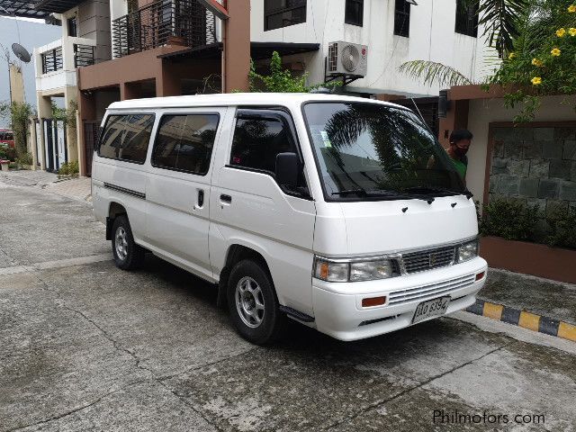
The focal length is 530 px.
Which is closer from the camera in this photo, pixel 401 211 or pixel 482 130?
pixel 401 211

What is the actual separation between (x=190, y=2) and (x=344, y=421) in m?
12.4

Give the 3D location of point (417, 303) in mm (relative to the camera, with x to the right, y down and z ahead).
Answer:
(942, 640, 3836)

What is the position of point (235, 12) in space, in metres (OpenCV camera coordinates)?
(-0.93, -3.61, 9.32)

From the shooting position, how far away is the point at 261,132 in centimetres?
435

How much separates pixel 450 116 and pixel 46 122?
18.9 m

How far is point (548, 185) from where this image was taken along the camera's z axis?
676 centimetres

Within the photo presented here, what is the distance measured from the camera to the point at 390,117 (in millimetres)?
4574

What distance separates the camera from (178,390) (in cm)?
364

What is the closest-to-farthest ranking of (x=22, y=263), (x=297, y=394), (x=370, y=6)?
(x=297, y=394) < (x=22, y=263) < (x=370, y=6)

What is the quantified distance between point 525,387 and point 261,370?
6.35ft

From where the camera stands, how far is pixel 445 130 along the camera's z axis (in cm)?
750

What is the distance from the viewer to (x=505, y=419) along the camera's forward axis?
3379 mm

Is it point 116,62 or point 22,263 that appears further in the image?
point 116,62

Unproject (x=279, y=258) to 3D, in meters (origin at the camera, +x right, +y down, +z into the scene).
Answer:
(-0.06, 0.32, 3.98)

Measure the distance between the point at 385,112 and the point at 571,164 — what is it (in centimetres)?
330

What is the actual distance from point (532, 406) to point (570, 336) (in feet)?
5.23

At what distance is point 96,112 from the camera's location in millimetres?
18875

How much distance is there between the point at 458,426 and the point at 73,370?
275 centimetres

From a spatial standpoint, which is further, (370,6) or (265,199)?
(370,6)

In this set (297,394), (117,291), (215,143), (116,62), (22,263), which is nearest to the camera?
(297,394)

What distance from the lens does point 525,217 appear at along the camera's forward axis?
21.9 feet

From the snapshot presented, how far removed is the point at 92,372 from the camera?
3896 mm
